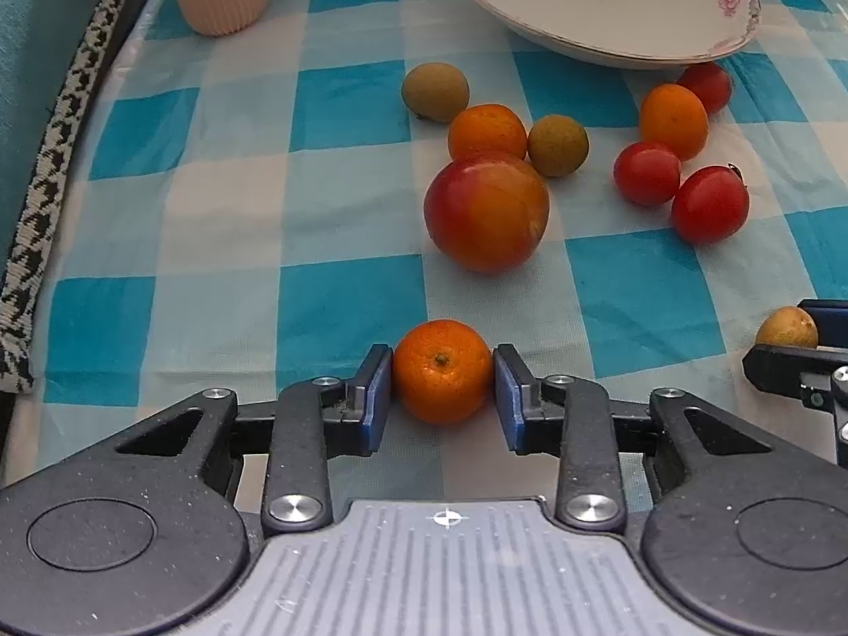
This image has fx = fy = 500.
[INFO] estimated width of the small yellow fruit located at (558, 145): 2.5 centimetres
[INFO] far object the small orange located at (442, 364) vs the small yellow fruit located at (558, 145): the small yellow fruit
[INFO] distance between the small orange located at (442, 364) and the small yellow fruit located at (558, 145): 10.4 centimetres
